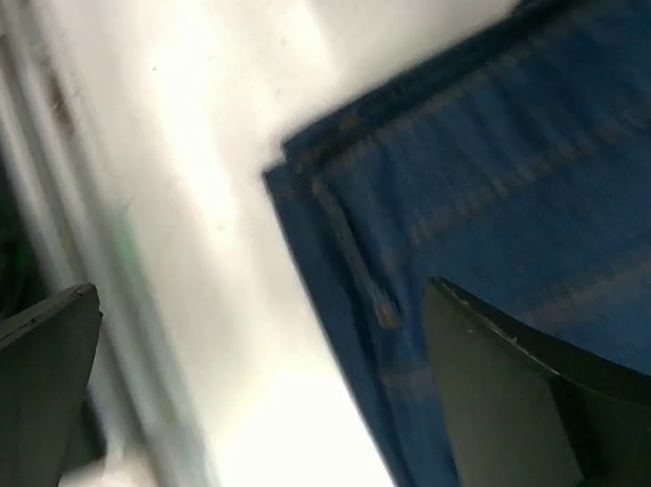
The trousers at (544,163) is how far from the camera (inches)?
9.0 inches

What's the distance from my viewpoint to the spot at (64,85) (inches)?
9.8 inches

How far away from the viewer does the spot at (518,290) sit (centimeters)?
22.9 centimeters

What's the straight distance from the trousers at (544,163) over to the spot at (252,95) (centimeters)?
12.6 centimeters

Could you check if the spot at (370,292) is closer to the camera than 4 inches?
No

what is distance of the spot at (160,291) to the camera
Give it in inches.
9.5 inches

